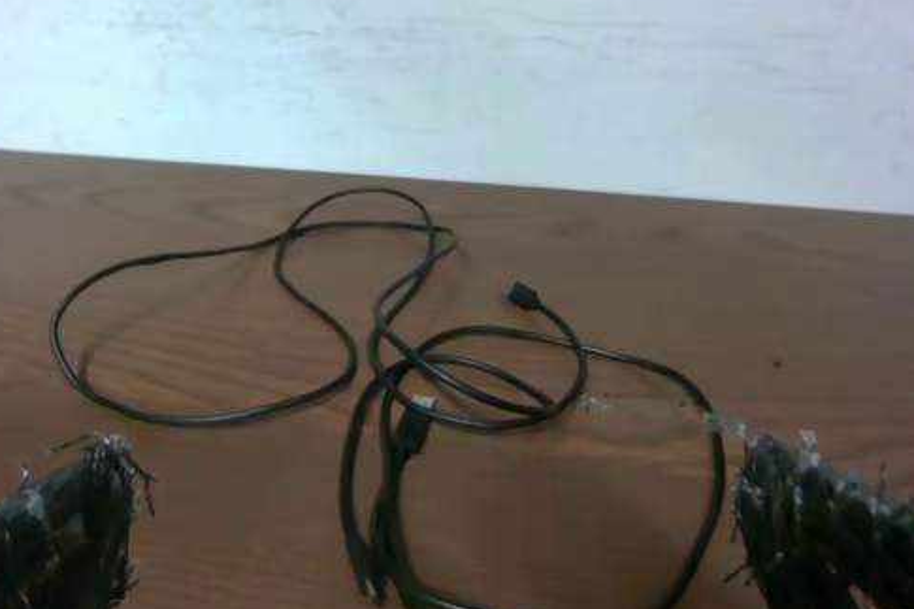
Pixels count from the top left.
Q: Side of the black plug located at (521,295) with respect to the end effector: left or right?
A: right
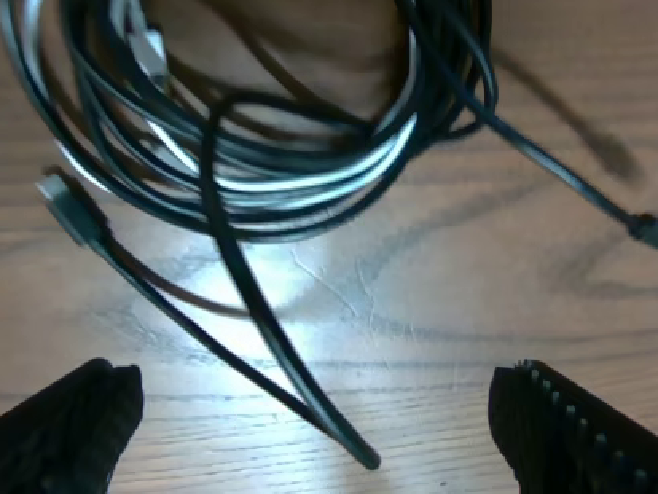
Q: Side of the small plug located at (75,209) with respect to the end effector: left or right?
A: left
